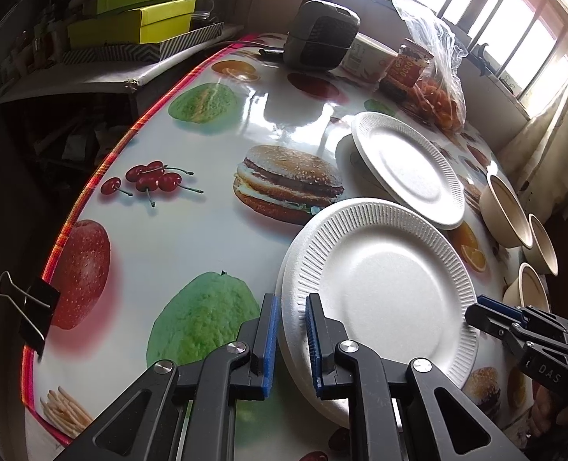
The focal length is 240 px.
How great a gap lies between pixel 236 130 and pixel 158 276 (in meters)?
0.151

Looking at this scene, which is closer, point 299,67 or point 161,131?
point 161,131

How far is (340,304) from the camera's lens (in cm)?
14.0

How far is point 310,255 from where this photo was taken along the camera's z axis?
14.1 cm

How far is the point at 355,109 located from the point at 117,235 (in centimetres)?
32.5

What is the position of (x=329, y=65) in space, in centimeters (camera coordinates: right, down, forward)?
(7.7, -29.1, 34.3)

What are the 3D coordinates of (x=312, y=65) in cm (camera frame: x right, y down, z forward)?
(4.5, -27.6, 32.9)

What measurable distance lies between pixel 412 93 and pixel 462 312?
17.97 inches

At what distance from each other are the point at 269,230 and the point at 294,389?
0.107 m

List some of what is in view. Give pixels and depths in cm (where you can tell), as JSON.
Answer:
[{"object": "white foam plate", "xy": [384, 287], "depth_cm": 15.5}, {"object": "table", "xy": [198, 227], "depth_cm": 15.4}, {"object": "binder clip", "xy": [34, 313]}]

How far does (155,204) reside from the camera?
0.506 feet

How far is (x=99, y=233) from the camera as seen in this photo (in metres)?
0.132

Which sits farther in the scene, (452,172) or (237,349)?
(452,172)

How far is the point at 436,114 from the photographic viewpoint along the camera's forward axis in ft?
1.271

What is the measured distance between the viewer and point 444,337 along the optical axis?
14.5 cm

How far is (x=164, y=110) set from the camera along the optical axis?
0.207m

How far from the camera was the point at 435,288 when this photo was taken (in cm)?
16.7

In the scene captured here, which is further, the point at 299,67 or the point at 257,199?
the point at 299,67
